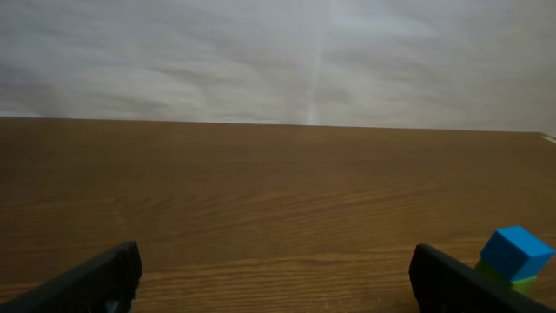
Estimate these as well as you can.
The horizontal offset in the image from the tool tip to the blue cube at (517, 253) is 16.6 centimeters to the right.
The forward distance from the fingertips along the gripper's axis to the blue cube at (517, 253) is 8.5 centimeters.
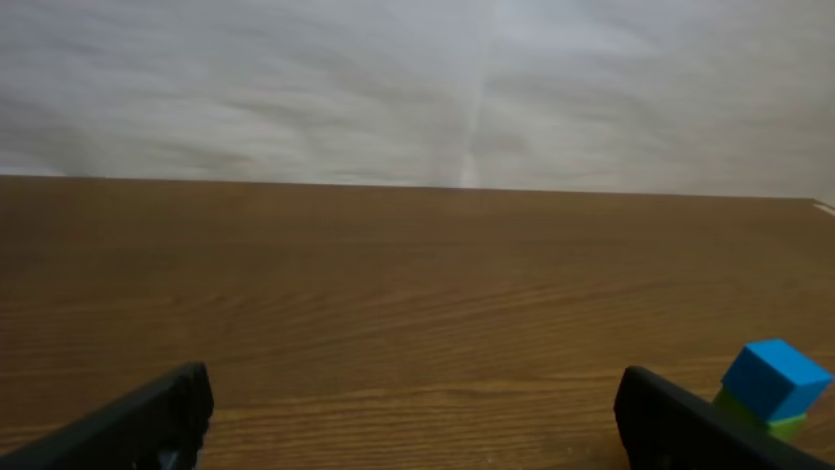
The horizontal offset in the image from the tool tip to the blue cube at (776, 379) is 16.6 centimeters to the right.
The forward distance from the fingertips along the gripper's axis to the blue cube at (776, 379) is 8.5 centimeters.
